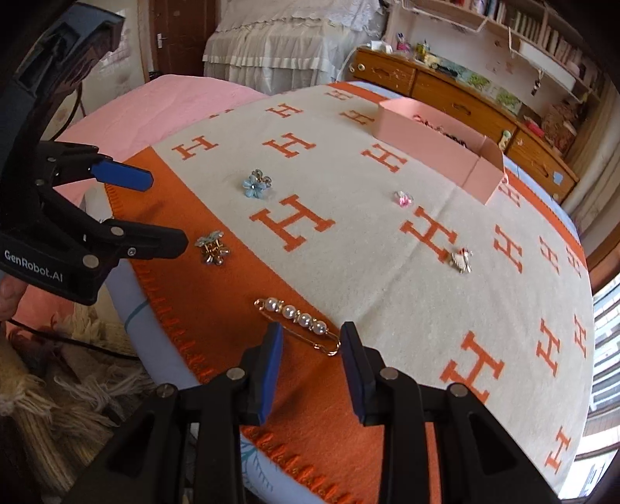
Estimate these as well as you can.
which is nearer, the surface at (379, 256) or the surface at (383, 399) the surface at (383, 399)
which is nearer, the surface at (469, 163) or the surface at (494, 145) the surface at (469, 163)
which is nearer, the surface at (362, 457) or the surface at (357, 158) the surface at (362, 457)
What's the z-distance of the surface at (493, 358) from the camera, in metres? about 0.125 m
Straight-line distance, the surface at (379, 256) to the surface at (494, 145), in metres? about 0.301 m
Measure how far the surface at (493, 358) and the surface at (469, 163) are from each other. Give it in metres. about 0.206 m
